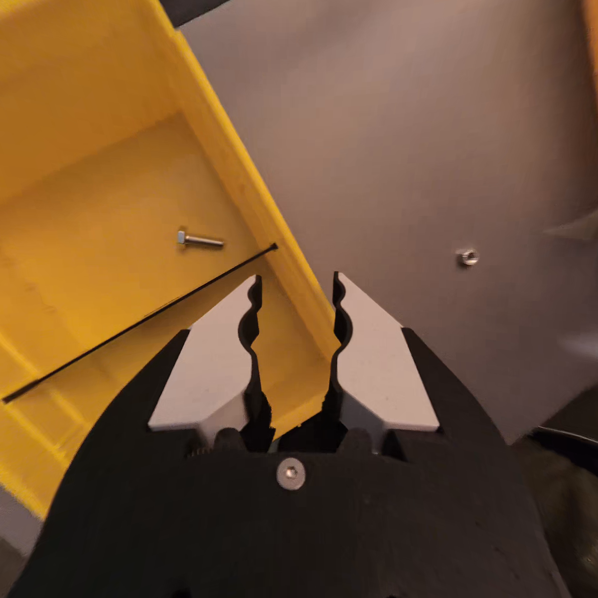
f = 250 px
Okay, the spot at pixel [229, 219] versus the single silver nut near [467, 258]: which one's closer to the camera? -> spot at pixel [229, 219]
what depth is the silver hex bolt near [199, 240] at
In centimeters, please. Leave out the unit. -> 21.9
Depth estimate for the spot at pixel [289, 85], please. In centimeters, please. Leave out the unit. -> 22.1
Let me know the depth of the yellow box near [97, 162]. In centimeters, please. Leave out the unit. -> 20.4
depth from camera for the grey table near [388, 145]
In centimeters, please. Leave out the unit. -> 24.6
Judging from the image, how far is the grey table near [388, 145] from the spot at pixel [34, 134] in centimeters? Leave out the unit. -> 27.3
